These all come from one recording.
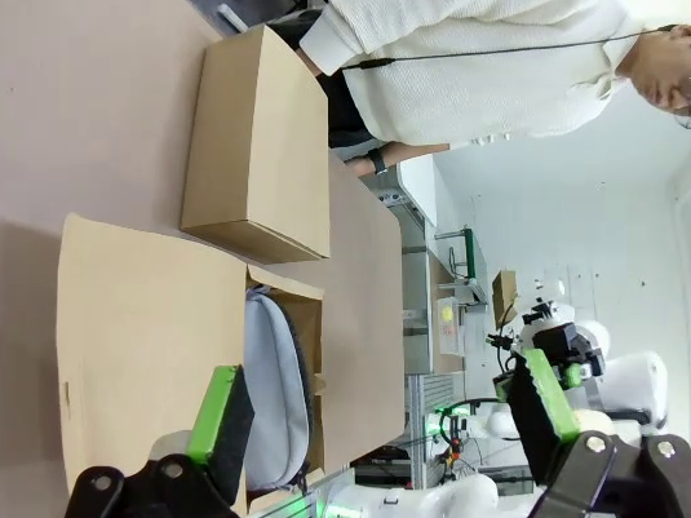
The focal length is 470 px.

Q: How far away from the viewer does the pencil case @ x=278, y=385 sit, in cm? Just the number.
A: 46.2
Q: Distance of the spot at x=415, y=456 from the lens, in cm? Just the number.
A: 191.5
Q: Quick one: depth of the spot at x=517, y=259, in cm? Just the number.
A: 365.7
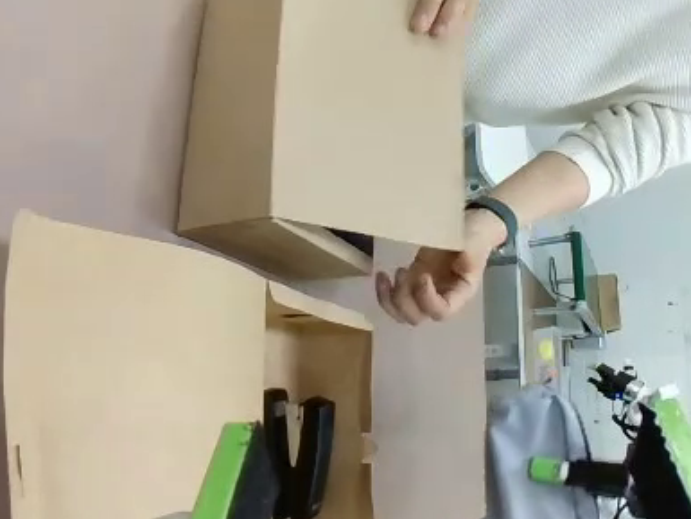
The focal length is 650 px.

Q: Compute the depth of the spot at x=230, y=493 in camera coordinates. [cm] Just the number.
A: 11.4
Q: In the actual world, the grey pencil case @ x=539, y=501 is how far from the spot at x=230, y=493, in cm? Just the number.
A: 58.4
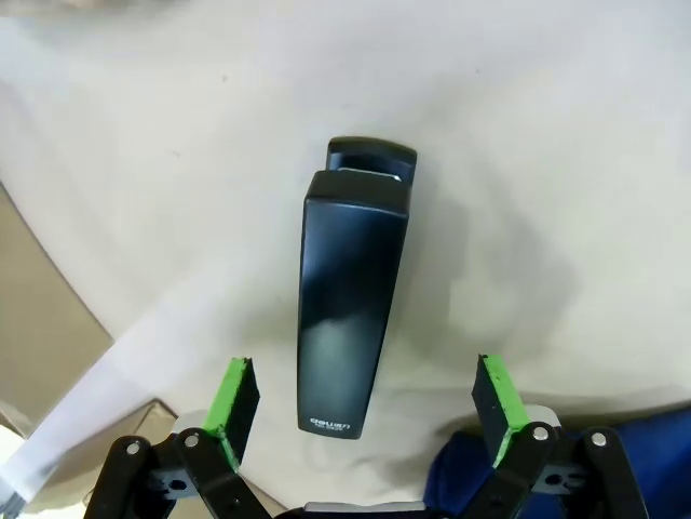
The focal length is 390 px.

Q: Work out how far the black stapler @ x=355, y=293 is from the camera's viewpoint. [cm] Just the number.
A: 11.2
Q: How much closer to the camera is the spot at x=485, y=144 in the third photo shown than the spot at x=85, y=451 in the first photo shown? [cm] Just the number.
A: 10.7
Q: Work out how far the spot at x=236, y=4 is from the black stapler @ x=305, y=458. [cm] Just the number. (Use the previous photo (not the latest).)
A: 39.3
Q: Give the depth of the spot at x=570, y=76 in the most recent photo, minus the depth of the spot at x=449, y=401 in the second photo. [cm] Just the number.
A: -90.9
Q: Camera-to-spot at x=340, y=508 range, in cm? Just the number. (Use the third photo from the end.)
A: 97.7
